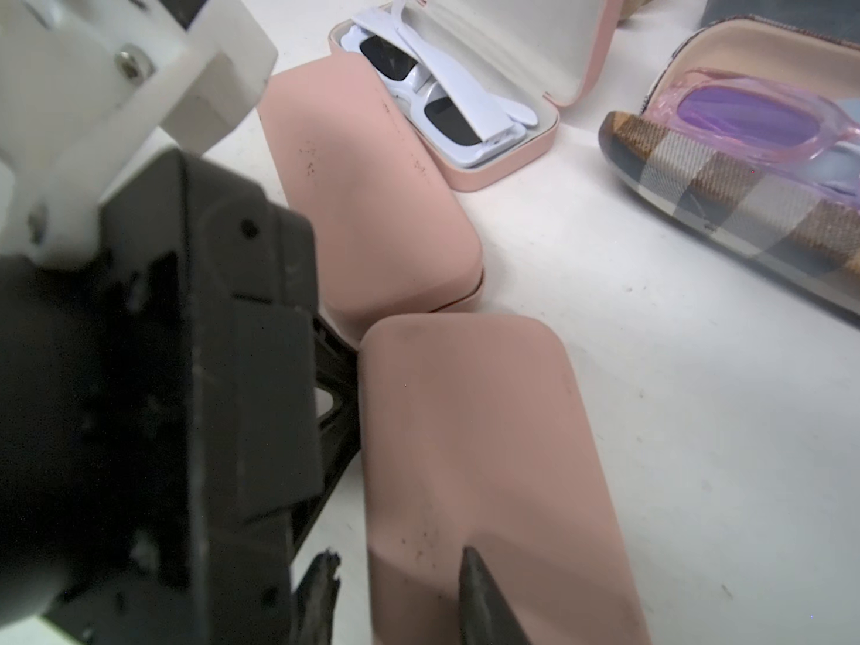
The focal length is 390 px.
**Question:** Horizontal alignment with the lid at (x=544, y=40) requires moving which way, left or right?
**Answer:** right

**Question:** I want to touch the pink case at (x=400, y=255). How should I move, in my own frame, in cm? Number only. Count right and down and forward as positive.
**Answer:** (0.6, -4.9, 9.7)

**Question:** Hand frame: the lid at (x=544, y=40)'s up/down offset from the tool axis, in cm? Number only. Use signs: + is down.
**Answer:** -13.1

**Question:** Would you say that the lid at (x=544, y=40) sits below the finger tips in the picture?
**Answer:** no

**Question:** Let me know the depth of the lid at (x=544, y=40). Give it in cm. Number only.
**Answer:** 20.4

